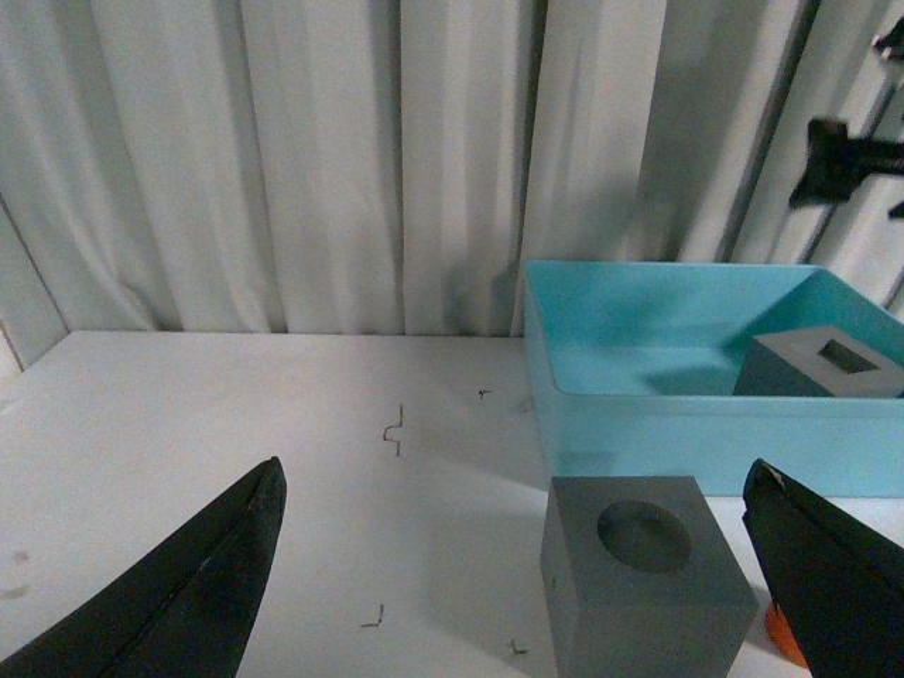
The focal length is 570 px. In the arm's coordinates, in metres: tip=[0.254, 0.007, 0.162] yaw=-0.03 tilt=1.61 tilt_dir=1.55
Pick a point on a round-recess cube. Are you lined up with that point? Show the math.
Round-recess cube: pixel (643, 572)
Spot straight below the gripper: below the image
Offset right in the image ≈ 0.093 m
Offset up in the image ≈ 0.120 m
Image right, in the arm's axes = (cos(yaw), sin(yaw)) = (cos(-0.03), sin(-0.03)) = (1.000, -0.030)
Image up, in the arm's axes = (-sin(yaw), cos(yaw)) = (0.030, 1.000)
Move = offset right × image right + offset up × image up = 0.093 × (1.000, -0.030) + 0.120 × (0.030, 1.000) = (0.097, 0.117) m
Target = tip + move = (0.254, 0.007) + (0.097, 0.117) = (0.351, 0.124) m
Length of the move = √(0.097² + 0.117²) = 0.152 m
Lined up (within 0.02 m)? 0.152 ≥ 0.02, so no
